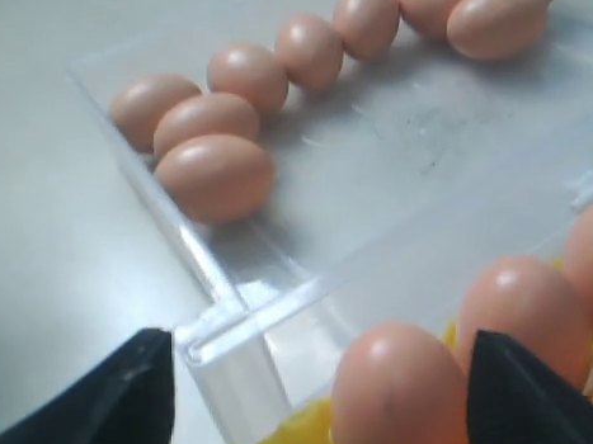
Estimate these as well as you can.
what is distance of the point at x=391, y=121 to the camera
362 millimeters.
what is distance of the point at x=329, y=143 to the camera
358 millimeters.
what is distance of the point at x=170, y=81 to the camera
359 millimeters.
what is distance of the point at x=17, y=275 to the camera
335 millimeters.
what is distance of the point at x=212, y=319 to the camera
200 millimeters.
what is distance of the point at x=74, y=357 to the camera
291 millimeters.
